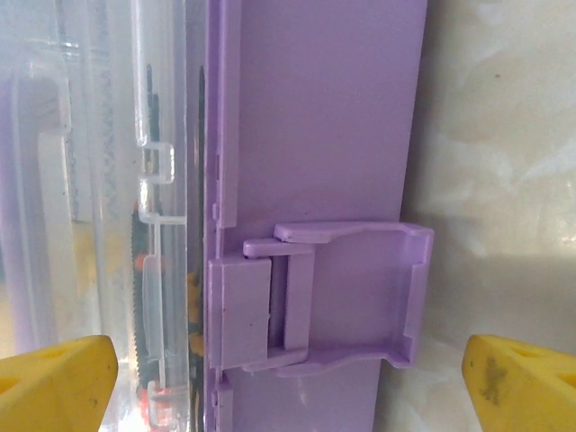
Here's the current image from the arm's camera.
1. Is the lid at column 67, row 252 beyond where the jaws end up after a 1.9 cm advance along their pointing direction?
yes
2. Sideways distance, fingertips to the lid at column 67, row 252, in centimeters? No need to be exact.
Roughly 7 cm left.
